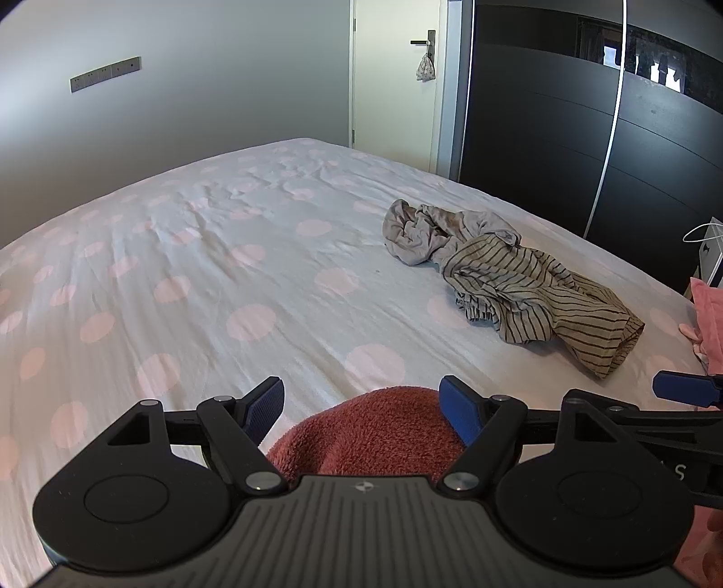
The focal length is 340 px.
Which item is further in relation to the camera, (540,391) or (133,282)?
(133,282)

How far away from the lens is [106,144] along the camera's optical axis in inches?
51.19

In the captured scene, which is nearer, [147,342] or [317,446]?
[317,446]

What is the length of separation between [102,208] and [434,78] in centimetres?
177.6

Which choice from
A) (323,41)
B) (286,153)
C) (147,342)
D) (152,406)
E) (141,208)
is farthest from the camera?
(323,41)

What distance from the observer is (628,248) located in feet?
3.998

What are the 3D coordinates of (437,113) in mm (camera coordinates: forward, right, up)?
(1718, 437, 1106)

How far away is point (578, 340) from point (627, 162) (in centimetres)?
133.6

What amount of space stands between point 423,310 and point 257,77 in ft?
6.577

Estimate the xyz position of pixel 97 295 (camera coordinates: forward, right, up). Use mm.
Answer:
(471, -481, 13)

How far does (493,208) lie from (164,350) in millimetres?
744

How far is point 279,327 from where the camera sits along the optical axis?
430 mm

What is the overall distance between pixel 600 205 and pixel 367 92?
1.685 m

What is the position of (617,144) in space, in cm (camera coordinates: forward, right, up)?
(105.9, 113.7, 70.6)

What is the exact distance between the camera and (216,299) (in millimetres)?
473

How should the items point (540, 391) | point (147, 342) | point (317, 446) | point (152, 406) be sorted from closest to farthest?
1. point (152, 406)
2. point (317, 446)
3. point (540, 391)
4. point (147, 342)

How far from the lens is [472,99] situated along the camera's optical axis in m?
1.560

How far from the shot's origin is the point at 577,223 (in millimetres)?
1408

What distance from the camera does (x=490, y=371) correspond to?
14.65 inches

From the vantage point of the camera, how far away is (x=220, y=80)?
1548 mm

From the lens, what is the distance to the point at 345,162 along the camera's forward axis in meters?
1.019

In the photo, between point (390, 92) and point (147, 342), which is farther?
point (390, 92)

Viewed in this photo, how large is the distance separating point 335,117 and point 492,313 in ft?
7.463
